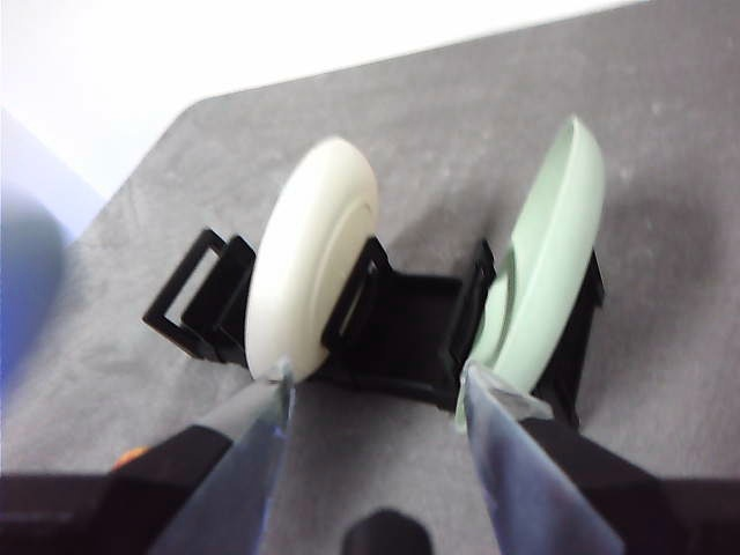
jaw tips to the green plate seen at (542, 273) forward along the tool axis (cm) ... 10
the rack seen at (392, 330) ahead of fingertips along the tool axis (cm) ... 30
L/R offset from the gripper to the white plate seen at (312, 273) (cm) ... 4 left
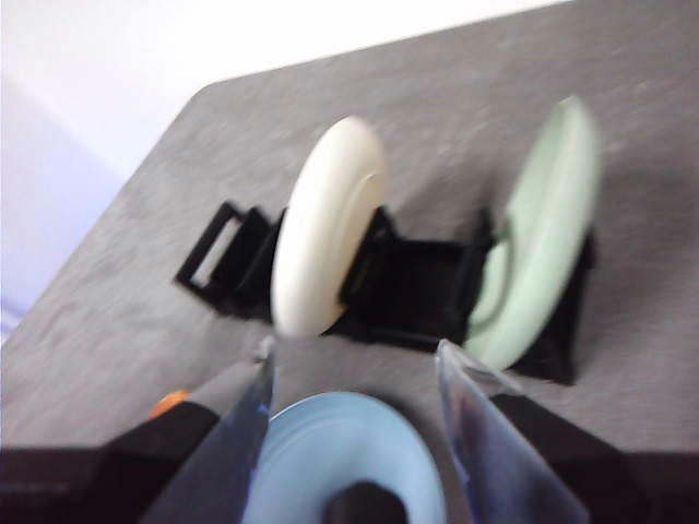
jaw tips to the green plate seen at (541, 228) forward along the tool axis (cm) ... 12
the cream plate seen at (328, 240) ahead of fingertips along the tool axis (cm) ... 22
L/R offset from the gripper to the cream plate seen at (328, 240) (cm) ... 2 left
